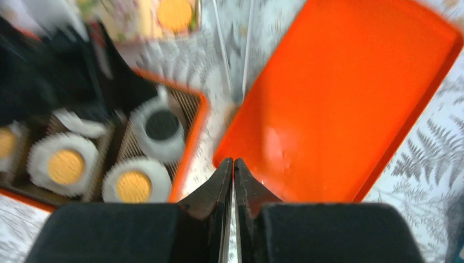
Suppose you tipped the photo onto its side so its top edge faced right. Which of the golden cookie at (x=67, y=164) or the orange cookie at (x=174, y=12) would sit nearer the right edge? -> the orange cookie
If a scanner read this picture from top to bottom, which of the golden cookie at (x=67, y=164) or the orange cookie at (x=174, y=12) would get scanned last? -> the golden cookie
When the orange cookie at (x=174, y=12) is pulled away from the golden cookie at (x=67, y=164), which side of the orange cookie at (x=174, y=12) goes last, left or right? -> left
From the camera's perspective, if the gripper moves sideways to knock the orange cookie at (x=174, y=12) aside, is the gripper side farthest from the orange cookie at (x=174, y=12) its left or right? -> right
Would cropping away the right half of the photo leave the golden cookie at (x=67, y=164) in it? -> yes
